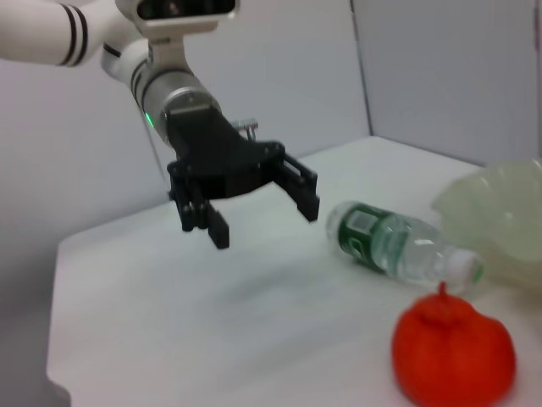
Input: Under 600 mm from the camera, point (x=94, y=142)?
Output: No.
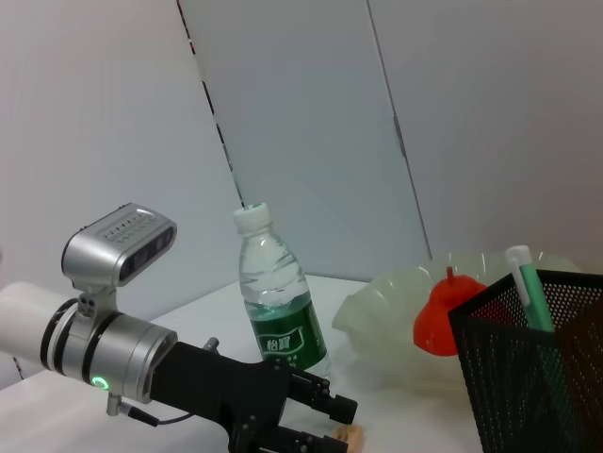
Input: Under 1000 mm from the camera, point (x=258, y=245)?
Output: Yes.
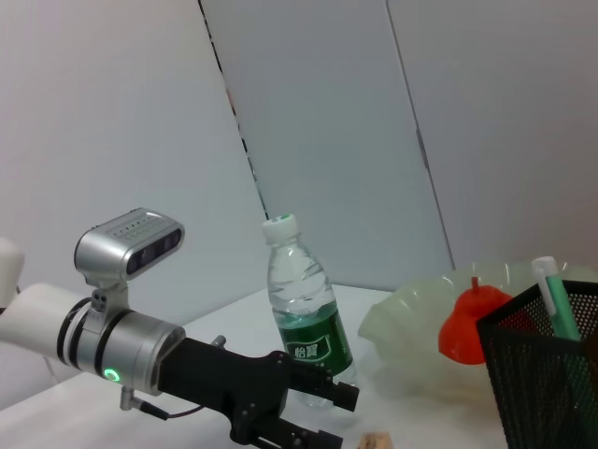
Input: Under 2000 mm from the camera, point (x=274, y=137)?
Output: Yes.
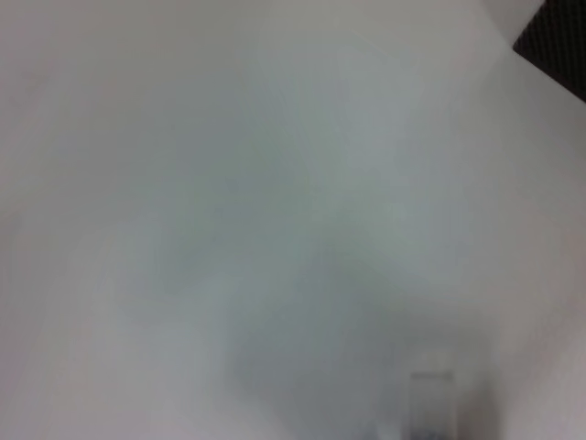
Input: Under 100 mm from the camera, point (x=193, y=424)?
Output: No.
